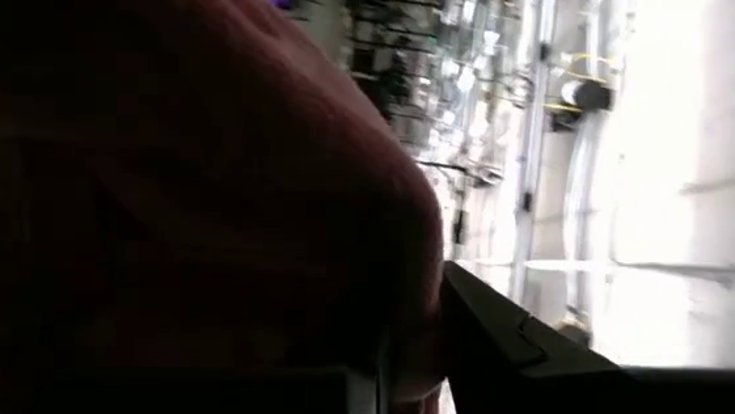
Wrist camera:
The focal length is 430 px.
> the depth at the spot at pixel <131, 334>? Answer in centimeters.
The camera is 11.1 centimeters from the spot at pixel <131, 334>.
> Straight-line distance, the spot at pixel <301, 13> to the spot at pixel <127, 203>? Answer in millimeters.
The distance is about 2452 millimeters.
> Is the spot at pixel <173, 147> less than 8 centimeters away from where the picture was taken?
no
